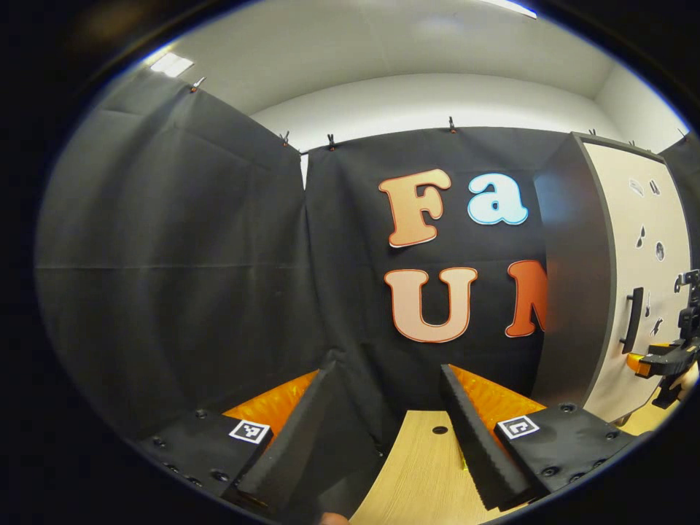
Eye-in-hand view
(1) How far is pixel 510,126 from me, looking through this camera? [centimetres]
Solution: Roughly 68.1 cm.
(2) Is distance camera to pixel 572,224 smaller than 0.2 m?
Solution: No.
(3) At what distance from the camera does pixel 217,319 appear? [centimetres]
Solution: Roughly 49.1 cm.
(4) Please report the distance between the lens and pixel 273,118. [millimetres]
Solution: Roughly 1911 mm.
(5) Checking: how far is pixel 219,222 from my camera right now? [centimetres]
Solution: Roughly 53.8 cm.
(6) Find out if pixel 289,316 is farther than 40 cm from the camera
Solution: Yes.
